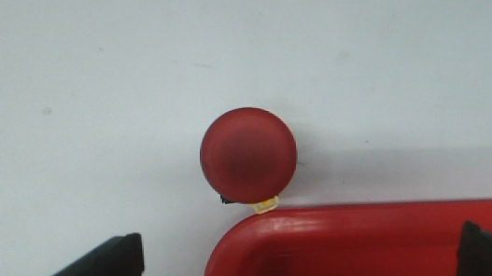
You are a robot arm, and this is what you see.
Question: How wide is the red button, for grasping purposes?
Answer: 3.8 cm

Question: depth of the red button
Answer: 18.0 cm

